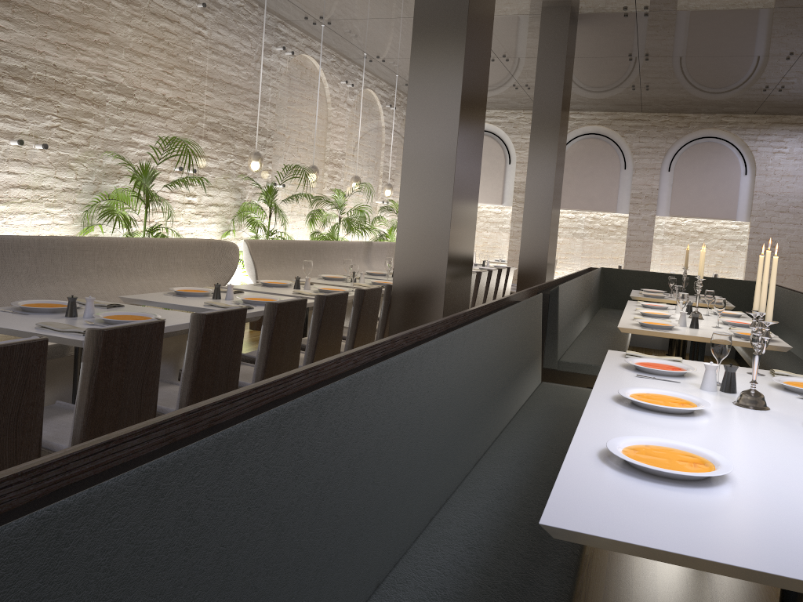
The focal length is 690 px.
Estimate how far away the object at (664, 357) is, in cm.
360.4
